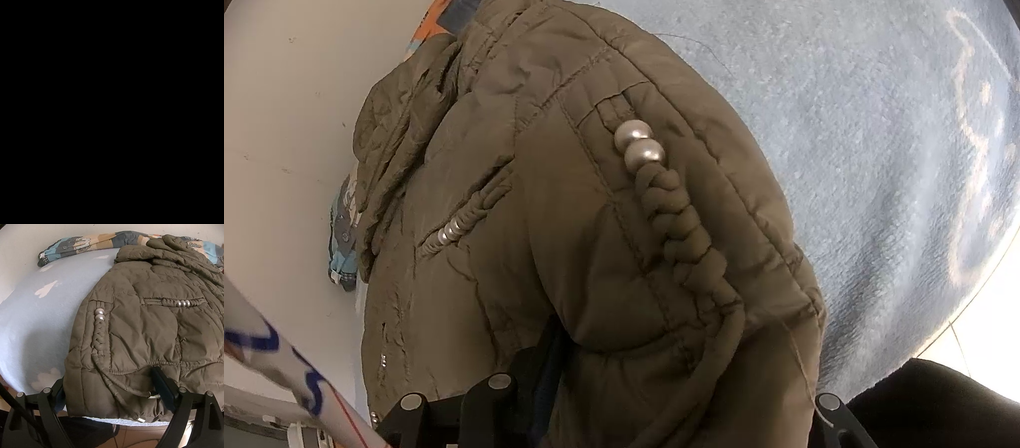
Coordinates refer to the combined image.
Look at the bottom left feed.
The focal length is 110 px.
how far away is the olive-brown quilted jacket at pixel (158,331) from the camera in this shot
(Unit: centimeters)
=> 10.9 cm.
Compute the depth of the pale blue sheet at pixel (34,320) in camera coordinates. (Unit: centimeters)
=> 20.2 cm.
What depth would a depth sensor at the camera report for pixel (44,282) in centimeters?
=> 33.5 cm.
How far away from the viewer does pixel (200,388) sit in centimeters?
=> 7.4 cm.
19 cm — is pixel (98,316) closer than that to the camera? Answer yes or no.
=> Yes.
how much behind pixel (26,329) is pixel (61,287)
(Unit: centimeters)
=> 7.4 cm.
